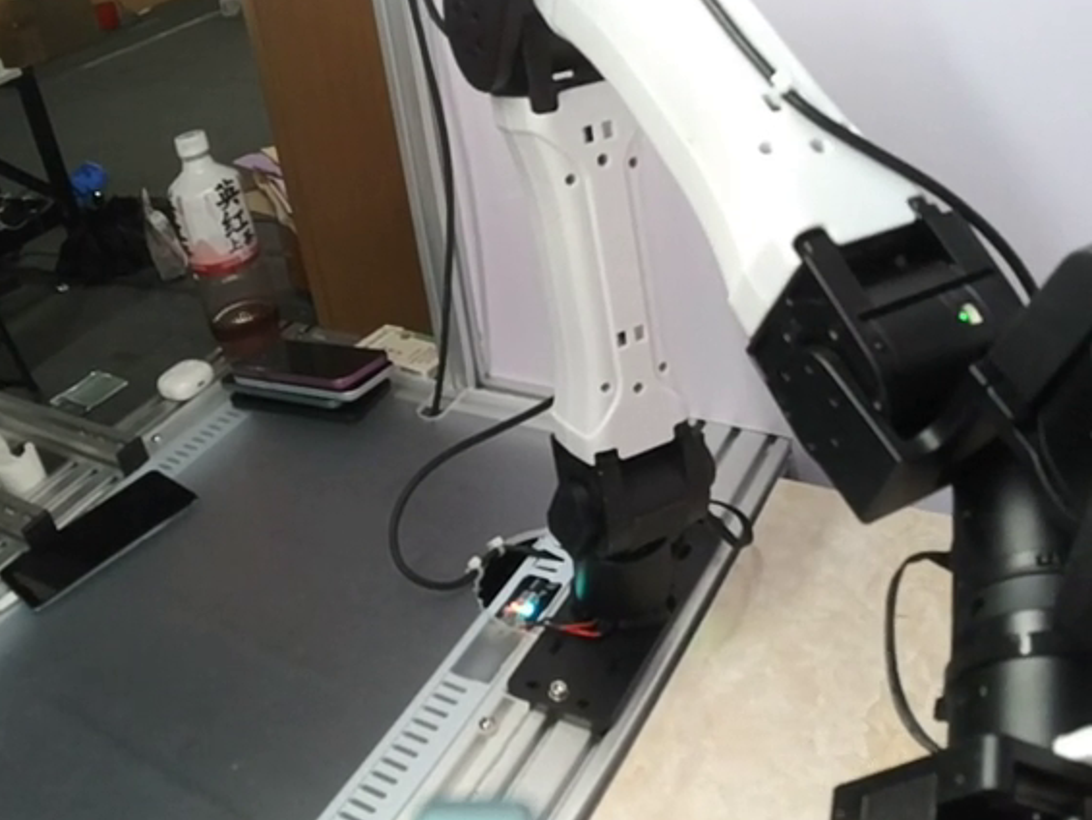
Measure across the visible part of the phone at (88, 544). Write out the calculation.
Actual size: about 16.1 cm
Edges: (16, 592), (179, 485)
Size in the image = sqrt((179 - 16)^2 + (592 - 485)^2) = 195 px
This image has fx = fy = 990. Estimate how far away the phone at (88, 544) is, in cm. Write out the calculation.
Distance = focal length * actual size / size in the image = 990 * 16.1 / 195 = 81.7 cm
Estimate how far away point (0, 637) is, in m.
0.699
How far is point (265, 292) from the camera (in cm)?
100.6
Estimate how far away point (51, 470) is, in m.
0.883
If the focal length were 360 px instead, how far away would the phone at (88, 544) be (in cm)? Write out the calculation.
Distance = focal length * actual size / size in the image = 360 * 16.1 / 195 = 29.7 cm
